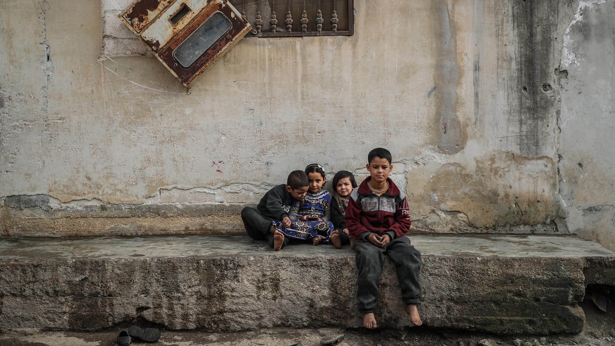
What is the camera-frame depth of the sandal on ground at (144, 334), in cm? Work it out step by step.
Opposite edges: (127, 331), (160, 336)
Real size across the view: about 20.4 cm
Size in pixels = sqrt((160 - 127)^2 + (336 - 331)^2) = 33 px
Focal length: about 430 px
Distance = focal length * real size / size in pixels = 430 * 20.4 / 33 = 265.8 cm
